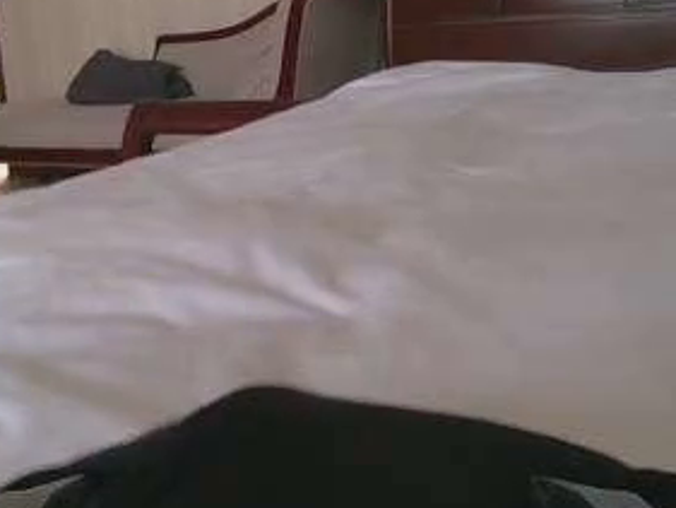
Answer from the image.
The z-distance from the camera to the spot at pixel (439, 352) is 40.6 centimeters.
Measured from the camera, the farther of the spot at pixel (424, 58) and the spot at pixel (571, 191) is the spot at pixel (424, 58).
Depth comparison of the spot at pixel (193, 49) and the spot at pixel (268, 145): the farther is the spot at pixel (193, 49).
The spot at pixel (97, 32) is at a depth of 411.9 centimeters.
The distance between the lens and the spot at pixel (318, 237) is 55.3 centimeters.
